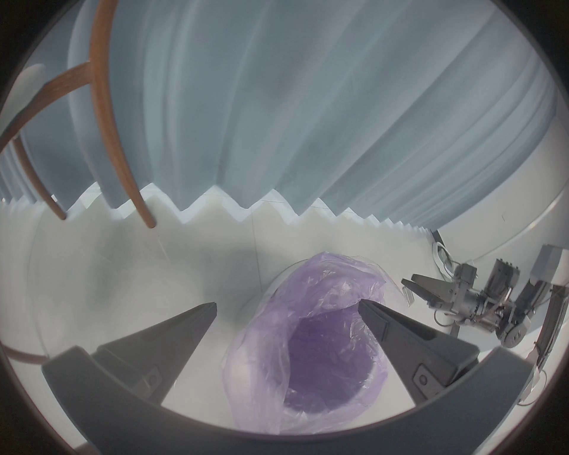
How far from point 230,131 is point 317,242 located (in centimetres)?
47.6

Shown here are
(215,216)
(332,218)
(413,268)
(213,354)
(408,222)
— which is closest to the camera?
(213,354)

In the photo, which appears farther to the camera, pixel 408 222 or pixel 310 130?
pixel 408 222

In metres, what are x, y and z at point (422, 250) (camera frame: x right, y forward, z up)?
(1.347, 1.174, -0.219)

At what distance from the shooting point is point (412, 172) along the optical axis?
0.518 metres

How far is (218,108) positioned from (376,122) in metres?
0.337

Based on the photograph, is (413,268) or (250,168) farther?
(413,268)

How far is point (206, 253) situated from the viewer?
1.268 ft

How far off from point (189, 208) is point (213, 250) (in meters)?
0.155

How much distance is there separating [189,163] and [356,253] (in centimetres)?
72.9

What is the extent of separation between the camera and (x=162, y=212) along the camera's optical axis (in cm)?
37.5

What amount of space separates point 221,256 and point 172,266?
133 mm

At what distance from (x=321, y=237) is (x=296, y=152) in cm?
35.8

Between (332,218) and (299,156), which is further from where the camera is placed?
(332,218)

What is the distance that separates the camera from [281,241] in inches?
20.42

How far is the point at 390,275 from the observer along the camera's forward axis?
0.737m

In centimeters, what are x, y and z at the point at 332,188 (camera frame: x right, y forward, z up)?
(19.1, 58.0, 15.6)

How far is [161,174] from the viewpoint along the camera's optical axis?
0.305 m

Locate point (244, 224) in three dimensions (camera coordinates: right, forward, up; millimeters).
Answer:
(-126, 486, 10)

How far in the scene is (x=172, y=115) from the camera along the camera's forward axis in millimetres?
177

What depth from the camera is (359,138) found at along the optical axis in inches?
11.87

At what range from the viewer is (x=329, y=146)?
1.126 ft

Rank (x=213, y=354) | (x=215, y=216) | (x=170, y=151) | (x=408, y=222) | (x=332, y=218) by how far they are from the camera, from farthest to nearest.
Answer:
(x=408, y=222) > (x=332, y=218) > (x=215, y=216) > (x=213, y=354) > (x=170, y=151)
